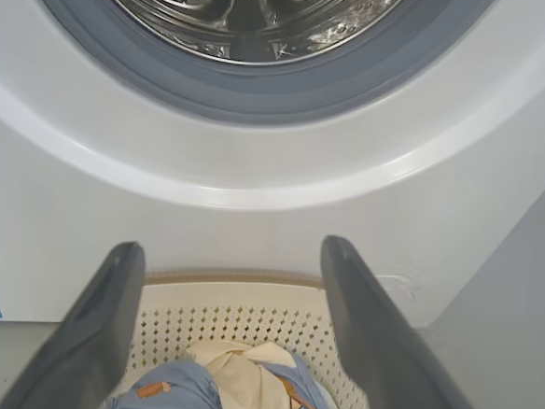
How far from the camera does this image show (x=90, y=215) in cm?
36.7

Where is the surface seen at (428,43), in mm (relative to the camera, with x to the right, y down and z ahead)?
(108, -112, 322)

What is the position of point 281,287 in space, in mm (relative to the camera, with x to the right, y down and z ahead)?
(6, 79, 451)

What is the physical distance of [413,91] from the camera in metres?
0.35

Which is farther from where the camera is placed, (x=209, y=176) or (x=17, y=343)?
(x=17, y=343)

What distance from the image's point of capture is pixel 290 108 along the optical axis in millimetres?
346

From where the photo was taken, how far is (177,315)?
0.44 meters

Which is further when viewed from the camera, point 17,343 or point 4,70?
point 17,343

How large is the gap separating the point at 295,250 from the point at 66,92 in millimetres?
241

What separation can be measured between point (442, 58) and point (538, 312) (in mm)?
479

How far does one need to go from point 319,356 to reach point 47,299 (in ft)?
0.90

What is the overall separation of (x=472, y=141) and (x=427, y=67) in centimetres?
7.4

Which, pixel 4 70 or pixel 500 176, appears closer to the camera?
pixel 4 70

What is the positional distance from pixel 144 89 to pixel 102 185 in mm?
85

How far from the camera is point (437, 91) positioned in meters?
0.35

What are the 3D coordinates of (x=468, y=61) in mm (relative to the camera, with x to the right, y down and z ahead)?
(141, -104, 336)

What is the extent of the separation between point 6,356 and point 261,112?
35.7 centimetres

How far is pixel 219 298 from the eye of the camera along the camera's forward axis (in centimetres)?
44.5

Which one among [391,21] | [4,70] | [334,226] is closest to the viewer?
[4,70]

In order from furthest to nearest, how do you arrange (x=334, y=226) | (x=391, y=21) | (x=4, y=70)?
(x=334, y=226)
(x=391, y=21)
(x=4, y=70)

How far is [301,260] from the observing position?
0.45 m

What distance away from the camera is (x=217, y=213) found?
15.21 inches

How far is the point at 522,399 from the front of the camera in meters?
0.56
